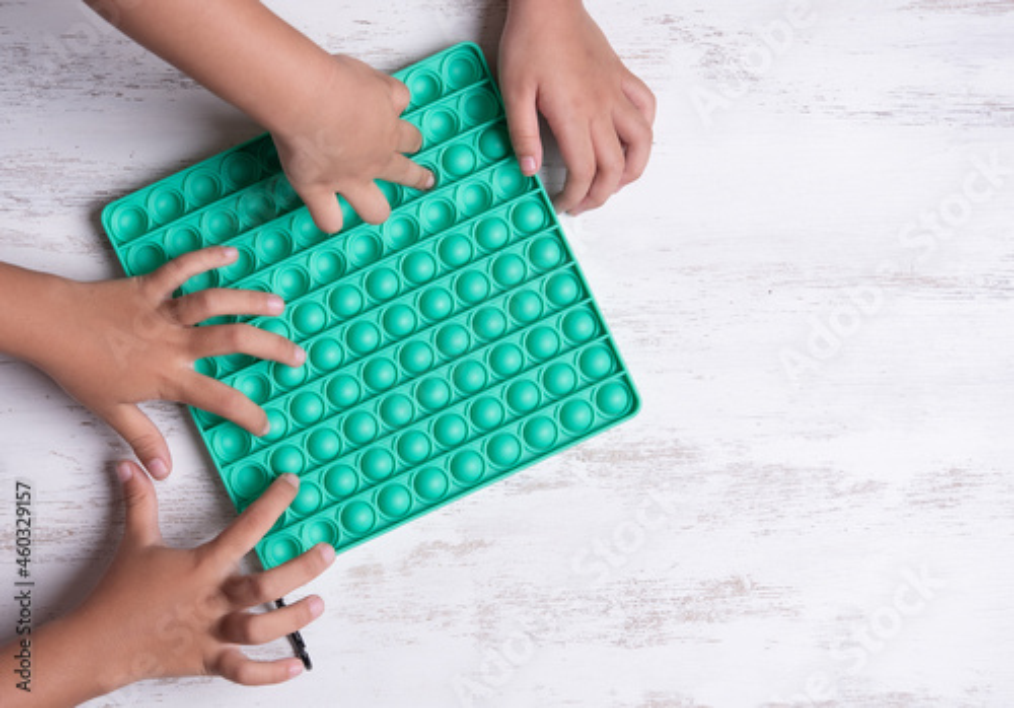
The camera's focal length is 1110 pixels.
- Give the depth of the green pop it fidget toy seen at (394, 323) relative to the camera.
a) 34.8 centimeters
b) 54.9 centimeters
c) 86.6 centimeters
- b)
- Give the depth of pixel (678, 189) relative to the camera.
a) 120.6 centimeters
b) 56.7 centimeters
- b)
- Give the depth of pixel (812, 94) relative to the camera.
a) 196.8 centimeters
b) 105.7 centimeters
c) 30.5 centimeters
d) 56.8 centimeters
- d)
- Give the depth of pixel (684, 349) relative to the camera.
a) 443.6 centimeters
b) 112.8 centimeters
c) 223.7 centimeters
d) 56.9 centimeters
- d)
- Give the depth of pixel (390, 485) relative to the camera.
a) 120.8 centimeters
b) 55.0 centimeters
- b)
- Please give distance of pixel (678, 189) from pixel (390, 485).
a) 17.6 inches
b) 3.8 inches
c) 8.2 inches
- c)
